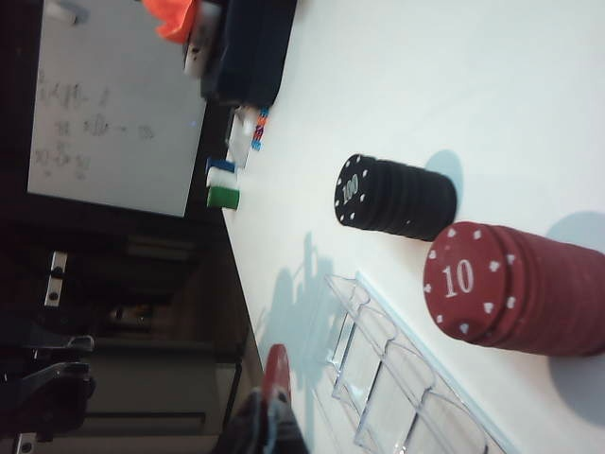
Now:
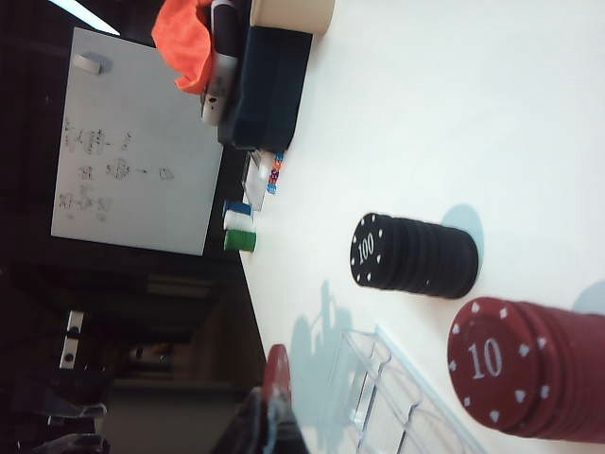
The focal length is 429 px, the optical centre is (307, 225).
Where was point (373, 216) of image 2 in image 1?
[359, 157]
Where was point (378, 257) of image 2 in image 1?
[362, 196]
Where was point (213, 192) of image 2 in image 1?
[195, 153]
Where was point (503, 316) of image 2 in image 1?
[477, 237]
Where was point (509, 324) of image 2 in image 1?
[481, 244]
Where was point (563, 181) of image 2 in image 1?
[541, 122]
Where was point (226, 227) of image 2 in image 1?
[209, 184]
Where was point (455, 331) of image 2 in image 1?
[431, 256]
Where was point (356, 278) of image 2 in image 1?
[340, 218]
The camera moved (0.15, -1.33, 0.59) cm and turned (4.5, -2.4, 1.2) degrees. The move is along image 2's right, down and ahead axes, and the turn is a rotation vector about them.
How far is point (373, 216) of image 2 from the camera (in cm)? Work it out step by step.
Same point in image 1: (359, 157)
Lens distortion: small
Corrected for the turn = (359, 157) rotated by (-4.5, 2.4, -1.2) degrees = (376, 190)
Shift in y = 190 − 216 = -26 px
Pixels from centre = 190 − 225 = -35 px
Depth = (focal length × move down − pixels from centre × move ahead) / shift = (429 × (-1.33) − (-35) × 0.59) / (-26) = (-570.57 − (-20.65)) / (-26) = -549.92 / (-26) = 21.2 cm
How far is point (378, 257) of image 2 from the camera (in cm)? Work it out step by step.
Same point in image 1: (362, 196)
Lens distortion: small
Corrected for the turn = (362, 196) rotated by (-4.5, 2.4, -1.2) degrees = (380, 228)
Shift in y = 228 − 257 = -29 px
Pixels from centre = 228 − 225 = 3 px
Depth = (focal length × move down − pixels from centre × move ahead) / shift = (429 × (-1.33) − 3 × 0.59) / (-29) = (-570.57 − 1.77) / (-29) = -572.34 / (-29) = 19.7 cm
